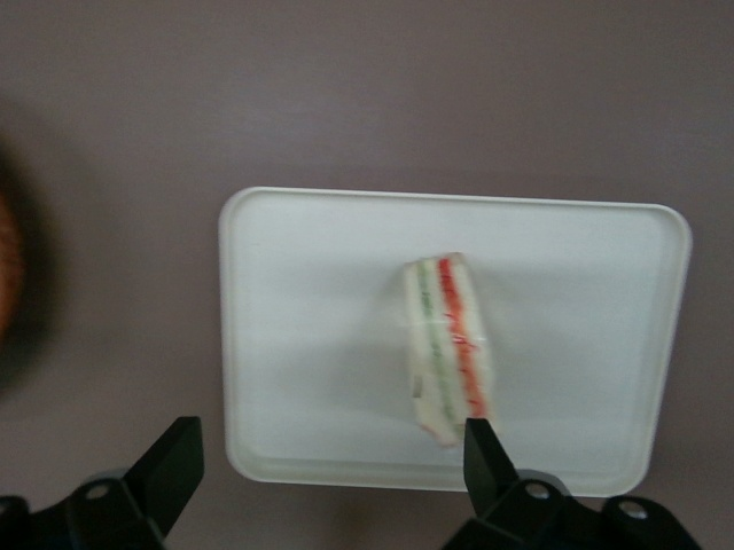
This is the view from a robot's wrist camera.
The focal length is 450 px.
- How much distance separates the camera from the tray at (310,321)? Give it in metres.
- 0.385 metres.
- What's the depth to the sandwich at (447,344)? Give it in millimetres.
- 327 millimetres.
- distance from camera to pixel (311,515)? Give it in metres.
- 0.425 metres.
